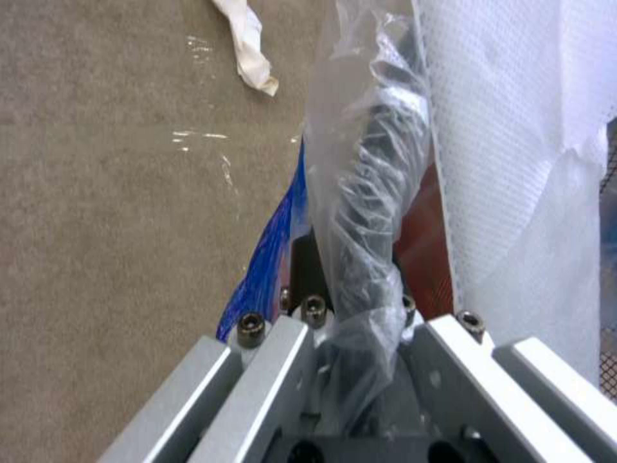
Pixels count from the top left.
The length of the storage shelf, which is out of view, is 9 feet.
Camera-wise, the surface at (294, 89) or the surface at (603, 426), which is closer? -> the surface at (603, 426)
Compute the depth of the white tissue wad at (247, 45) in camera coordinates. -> about 61.1 cm
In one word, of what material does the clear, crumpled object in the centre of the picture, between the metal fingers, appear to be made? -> Plastic
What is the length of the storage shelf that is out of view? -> The storage shelf is 9 feet long.
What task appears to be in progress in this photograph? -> The gripper appears to be picking up or handling an item in clear plastic.
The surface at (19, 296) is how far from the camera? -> about 34.7 cm
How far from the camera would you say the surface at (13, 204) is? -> about 37.5 cm
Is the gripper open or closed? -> Partly open
